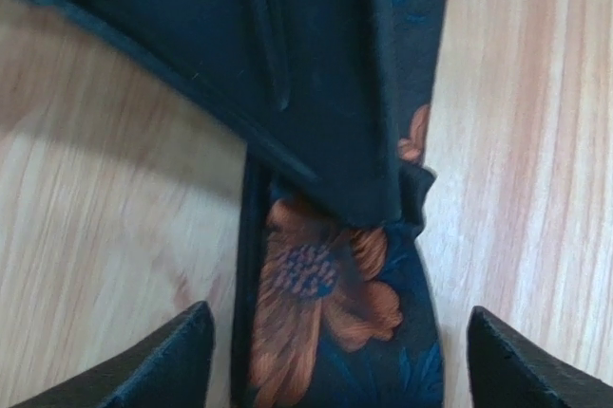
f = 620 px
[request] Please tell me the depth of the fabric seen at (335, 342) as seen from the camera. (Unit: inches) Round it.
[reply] The range from the camera to the fabric seen at (335, 342) is 5 inches.
